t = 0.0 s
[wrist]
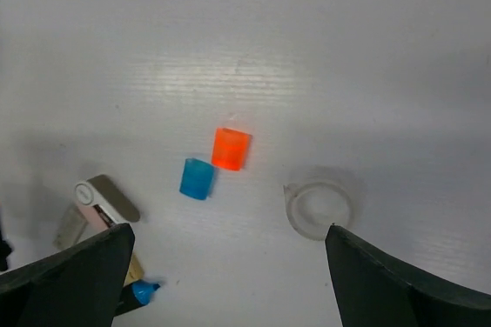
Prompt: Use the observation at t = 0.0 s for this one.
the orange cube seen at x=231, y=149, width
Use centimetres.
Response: 2.9

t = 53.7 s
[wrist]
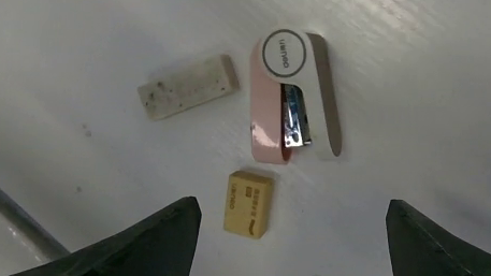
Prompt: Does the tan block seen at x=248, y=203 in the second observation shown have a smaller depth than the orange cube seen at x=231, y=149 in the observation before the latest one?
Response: yes

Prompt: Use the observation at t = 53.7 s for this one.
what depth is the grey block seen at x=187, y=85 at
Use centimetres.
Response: 22.1

